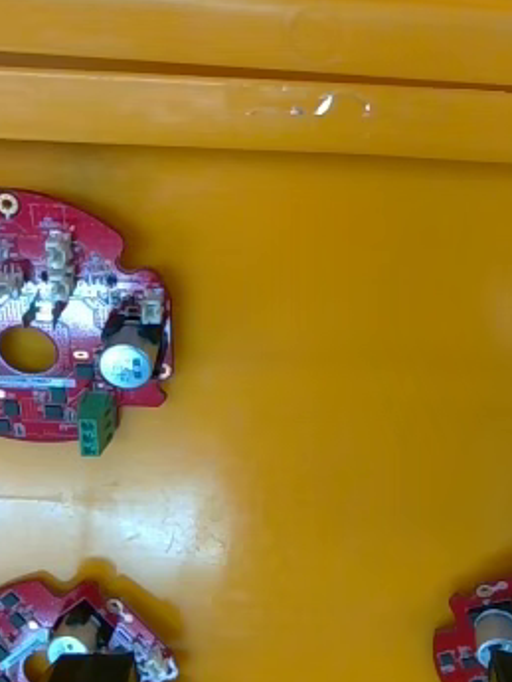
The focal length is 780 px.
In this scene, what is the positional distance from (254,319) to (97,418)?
0.058 metres

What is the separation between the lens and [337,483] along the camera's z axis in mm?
277

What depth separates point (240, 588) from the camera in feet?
0.977

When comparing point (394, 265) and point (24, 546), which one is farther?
point (24, 546)

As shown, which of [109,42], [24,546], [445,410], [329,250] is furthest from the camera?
[24,546]

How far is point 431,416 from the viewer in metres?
0.264

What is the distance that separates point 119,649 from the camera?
300 mm

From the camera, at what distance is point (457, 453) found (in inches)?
10.64

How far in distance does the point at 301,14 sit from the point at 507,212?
0.352ft

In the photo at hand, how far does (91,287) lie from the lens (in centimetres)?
23.8

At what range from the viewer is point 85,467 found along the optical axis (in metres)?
0.278

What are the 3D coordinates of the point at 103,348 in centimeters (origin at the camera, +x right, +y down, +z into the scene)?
(-4.4, 0.2, 23.3)

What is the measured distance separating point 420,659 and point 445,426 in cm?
10.7

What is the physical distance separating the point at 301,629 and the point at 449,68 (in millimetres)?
225

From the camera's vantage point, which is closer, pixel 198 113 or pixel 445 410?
pixel 198 113

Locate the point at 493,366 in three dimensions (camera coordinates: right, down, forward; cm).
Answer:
(8.0, 0.9, 25.6)

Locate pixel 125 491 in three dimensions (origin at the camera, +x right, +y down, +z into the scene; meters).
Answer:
(-0.046, 0.053, 0.281)

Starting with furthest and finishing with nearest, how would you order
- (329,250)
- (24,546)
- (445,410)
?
(24,546) → (445,410) → (329,250)

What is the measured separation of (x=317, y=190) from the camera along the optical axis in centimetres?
23.4

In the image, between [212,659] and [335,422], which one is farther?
[212,659]

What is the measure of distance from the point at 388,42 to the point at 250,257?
0.098 m

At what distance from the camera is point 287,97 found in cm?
16.3

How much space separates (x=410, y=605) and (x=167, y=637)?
9.5 centimetres
